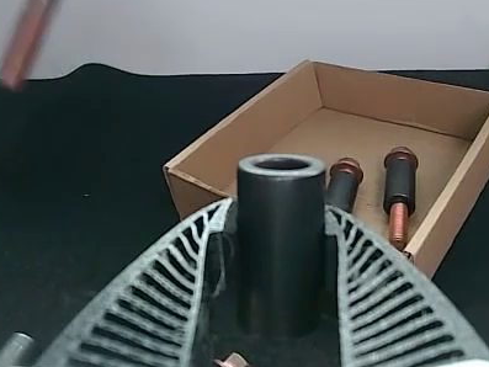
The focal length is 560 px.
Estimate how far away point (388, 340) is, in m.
0.09
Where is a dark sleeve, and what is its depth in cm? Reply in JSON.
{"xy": [281, 262], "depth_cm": 11.8}
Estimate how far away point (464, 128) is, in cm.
37.8
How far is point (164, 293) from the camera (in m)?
0.10
